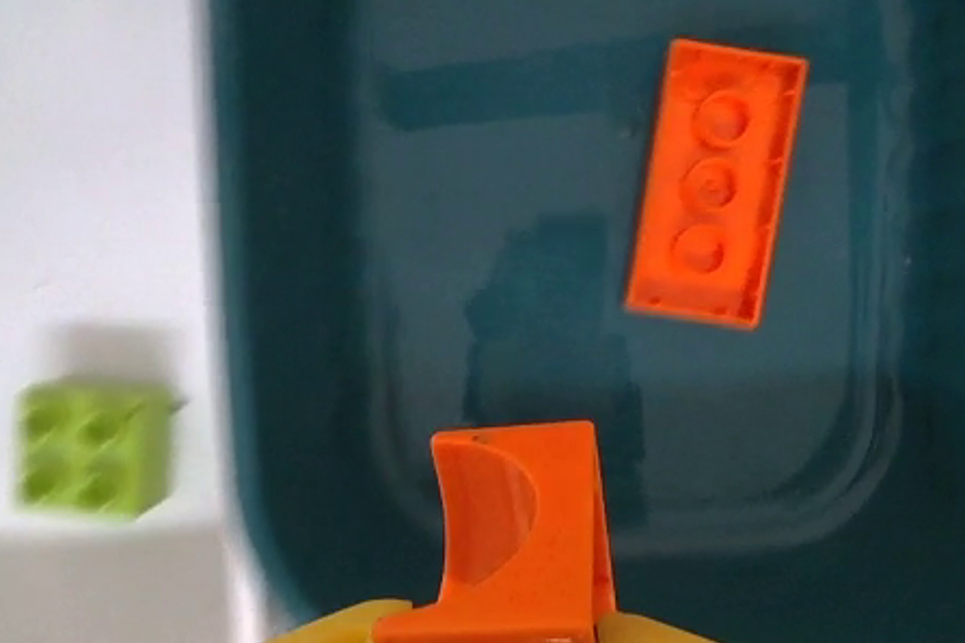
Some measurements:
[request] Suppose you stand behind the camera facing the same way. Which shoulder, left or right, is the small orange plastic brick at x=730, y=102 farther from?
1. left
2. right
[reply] 1
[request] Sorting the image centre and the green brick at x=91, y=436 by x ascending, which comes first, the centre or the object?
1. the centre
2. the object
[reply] 2
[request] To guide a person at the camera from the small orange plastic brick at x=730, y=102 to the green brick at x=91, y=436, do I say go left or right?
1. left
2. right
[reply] 1
